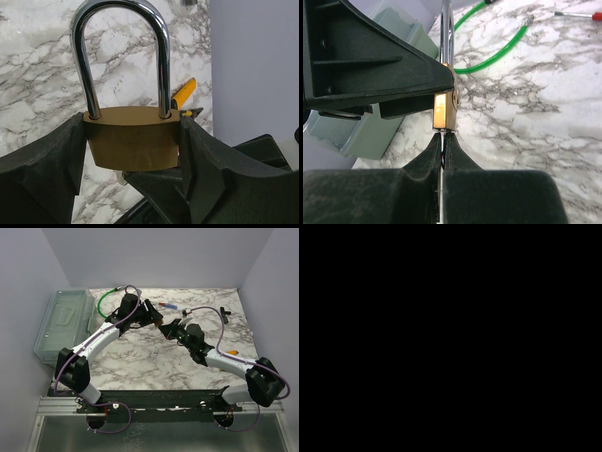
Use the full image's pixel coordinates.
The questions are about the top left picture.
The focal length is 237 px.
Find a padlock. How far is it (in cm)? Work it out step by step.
Position in the image: (131, 145)
Edge pixels: (83, 87), (169, 75)
Size in pixels = sqrt((169 - 83)^2 + (87 - 75)^2) = 87 px
True size ≈ 4.7 cm
Depth = focal length * true size / size in pixels = 237 * 4.7 / 87 = 12.8 cm
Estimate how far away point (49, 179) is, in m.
0.083
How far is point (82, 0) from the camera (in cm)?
35.7
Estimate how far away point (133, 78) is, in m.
0.457
